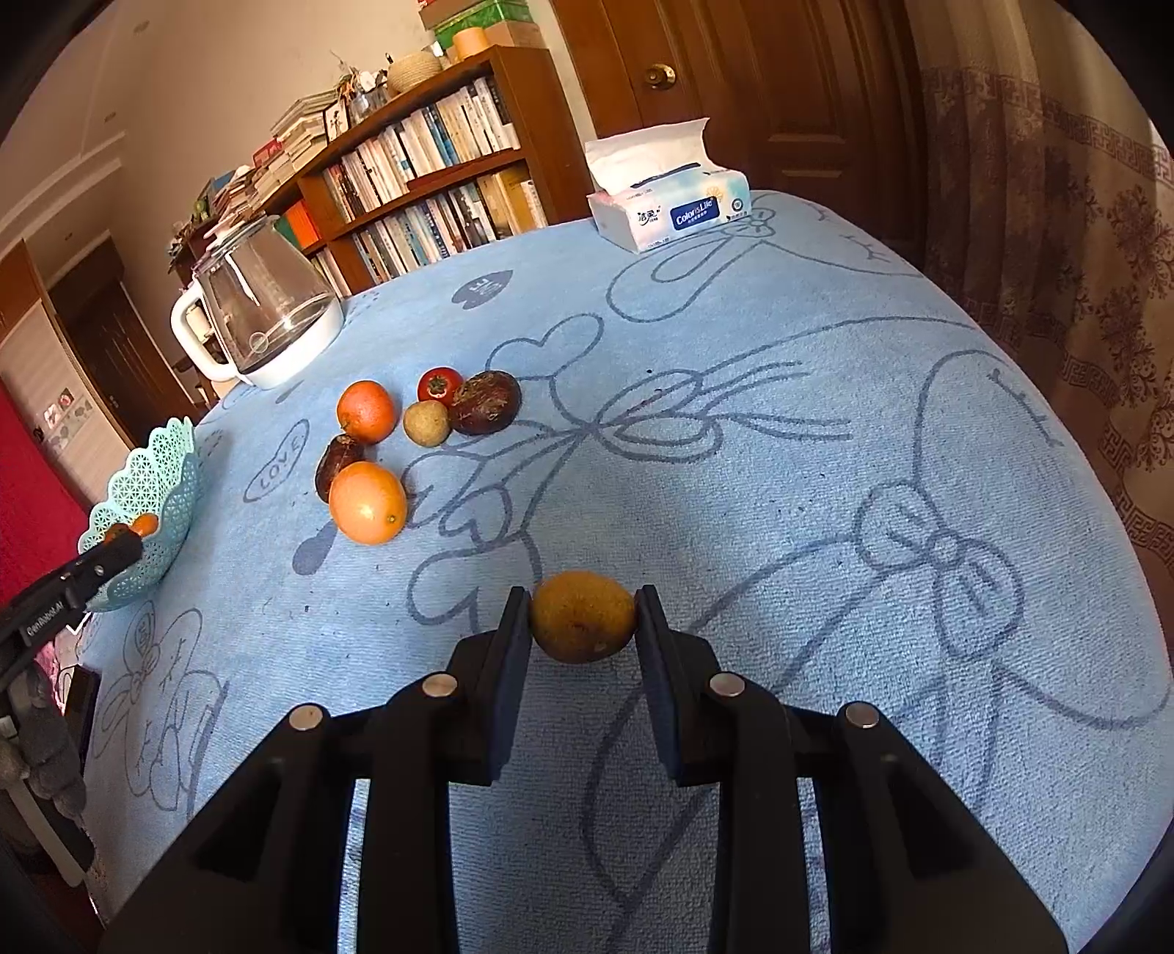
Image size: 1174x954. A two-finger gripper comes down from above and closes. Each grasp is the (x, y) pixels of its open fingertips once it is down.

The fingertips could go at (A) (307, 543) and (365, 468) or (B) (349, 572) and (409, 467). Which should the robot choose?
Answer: B

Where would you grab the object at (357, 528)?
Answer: [[338, 558], [421, 474]]

